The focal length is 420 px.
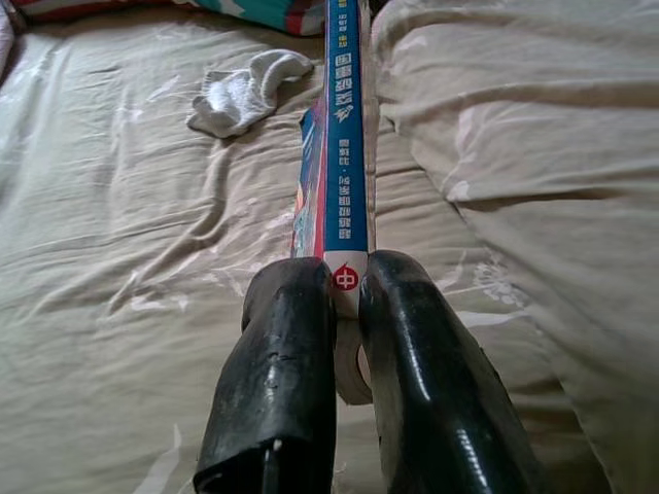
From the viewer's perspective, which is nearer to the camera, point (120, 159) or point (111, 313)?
point (111, 313)

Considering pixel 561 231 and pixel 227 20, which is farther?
pixel 227 20

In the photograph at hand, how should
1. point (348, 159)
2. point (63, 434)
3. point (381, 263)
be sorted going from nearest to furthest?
point (381, 263)
point (348, 159)
point (63, 434)

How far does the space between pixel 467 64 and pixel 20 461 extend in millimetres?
560

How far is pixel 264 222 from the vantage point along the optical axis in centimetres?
48.3

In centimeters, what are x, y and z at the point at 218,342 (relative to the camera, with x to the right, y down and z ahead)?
(-10.1, 9.4, 38.9)

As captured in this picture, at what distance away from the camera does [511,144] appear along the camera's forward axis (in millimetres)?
361

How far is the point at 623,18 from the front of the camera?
1.346ft

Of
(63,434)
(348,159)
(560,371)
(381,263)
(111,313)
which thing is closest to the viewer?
(381,263)

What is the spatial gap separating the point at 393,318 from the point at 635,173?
0.322 metres

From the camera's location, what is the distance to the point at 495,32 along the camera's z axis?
0.447 meters

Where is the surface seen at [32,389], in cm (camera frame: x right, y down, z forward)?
(-27.6, 13.9, 38.6)

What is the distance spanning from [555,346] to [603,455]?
2.93 inches

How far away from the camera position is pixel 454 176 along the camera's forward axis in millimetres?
409

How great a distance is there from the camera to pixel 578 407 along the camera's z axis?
0.951 ft

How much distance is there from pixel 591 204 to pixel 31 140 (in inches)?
30.37

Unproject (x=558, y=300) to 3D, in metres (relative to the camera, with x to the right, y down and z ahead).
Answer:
(0.173, 0.043, 0.302)

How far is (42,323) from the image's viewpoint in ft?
1.425

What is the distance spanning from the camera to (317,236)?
0.364ft

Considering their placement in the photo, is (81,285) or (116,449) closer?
(116,449)

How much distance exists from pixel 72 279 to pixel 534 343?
0.482 metres

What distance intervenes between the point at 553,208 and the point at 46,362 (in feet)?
1.582

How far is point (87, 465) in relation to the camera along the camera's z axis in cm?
33.5
